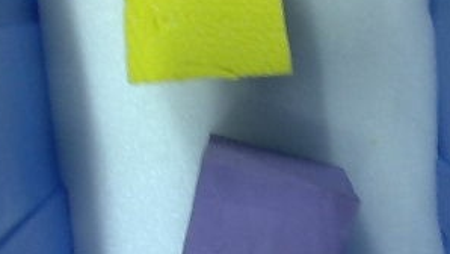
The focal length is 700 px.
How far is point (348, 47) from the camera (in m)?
0.309
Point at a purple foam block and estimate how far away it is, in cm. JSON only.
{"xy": [275, 213], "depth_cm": 26.0}
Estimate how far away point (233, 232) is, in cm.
26.1
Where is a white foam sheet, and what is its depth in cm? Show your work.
Position in the image: (352, 109)
Edges: (59, 155), (435, 120)
Span in the image = sqrt((435 - 59)^2 + (155 - 120)^2) = 378 px
True span ≈ 16.9 cm
Depth = focal length * true span / span in the image = 700 * 16.9 / 378 = 31.3 cm
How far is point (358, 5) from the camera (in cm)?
30.6
